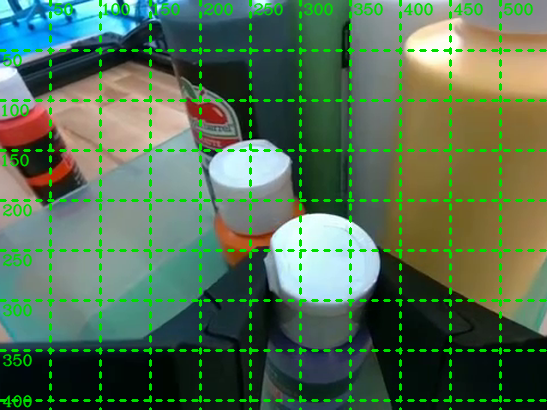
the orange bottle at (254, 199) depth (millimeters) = 116
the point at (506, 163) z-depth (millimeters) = 76
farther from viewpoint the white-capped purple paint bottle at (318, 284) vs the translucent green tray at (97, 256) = translucent green tray
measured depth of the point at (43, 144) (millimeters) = 238
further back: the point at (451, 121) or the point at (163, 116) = point at (163, 116)
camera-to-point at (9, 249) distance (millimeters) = 159
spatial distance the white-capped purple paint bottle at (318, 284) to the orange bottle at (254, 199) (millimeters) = 40
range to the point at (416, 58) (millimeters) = 81
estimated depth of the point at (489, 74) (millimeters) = 70
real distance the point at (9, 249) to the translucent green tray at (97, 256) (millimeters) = 40
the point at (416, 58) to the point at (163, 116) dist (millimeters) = 329
